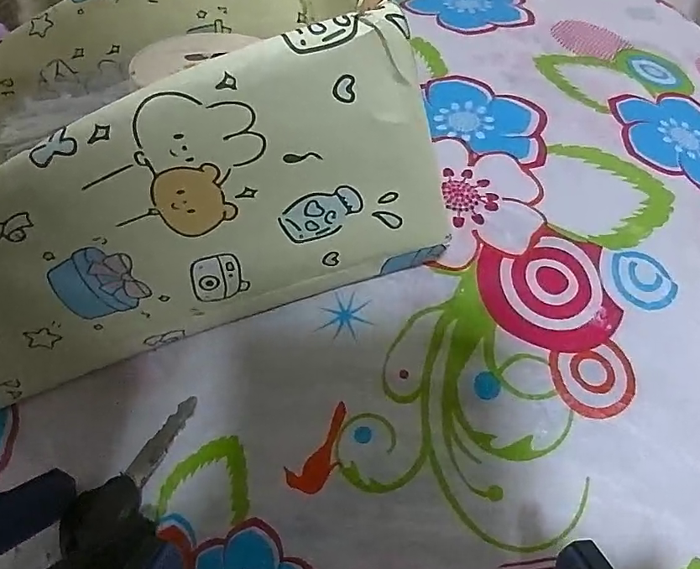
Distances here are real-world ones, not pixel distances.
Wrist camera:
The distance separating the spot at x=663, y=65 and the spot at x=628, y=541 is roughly 27.7 cm.
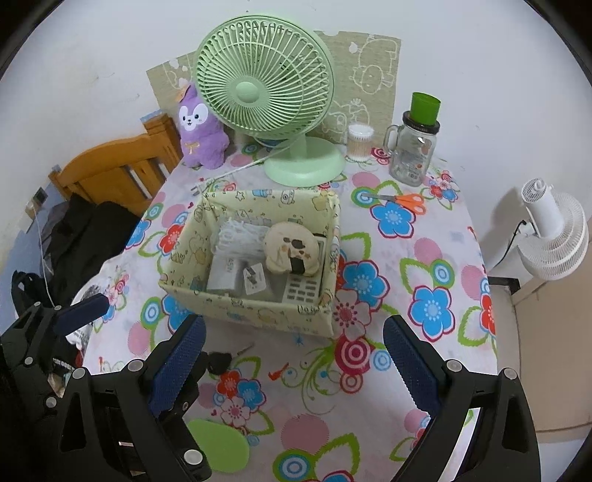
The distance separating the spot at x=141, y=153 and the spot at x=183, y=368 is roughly 72.7 cm.
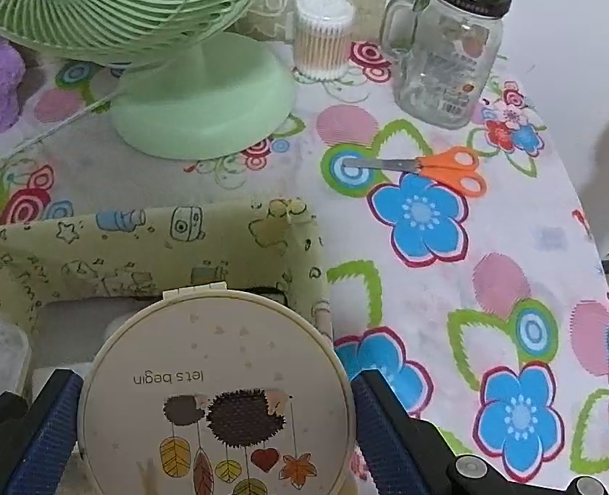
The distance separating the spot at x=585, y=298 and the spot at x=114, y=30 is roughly 39.7 cm.
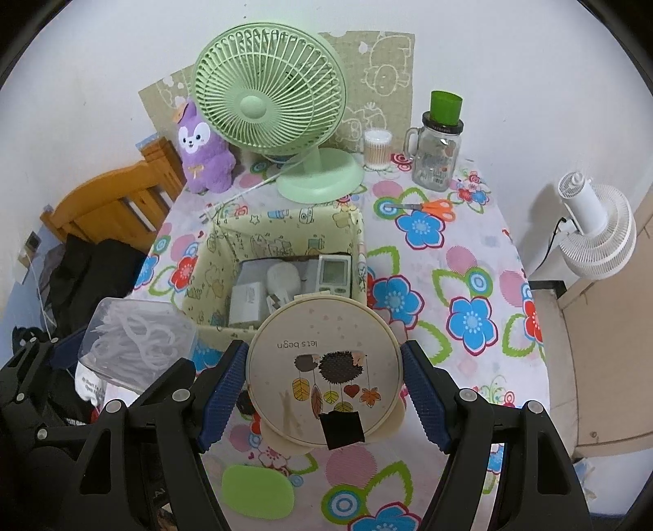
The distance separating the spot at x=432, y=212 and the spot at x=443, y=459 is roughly 37.8 cm.
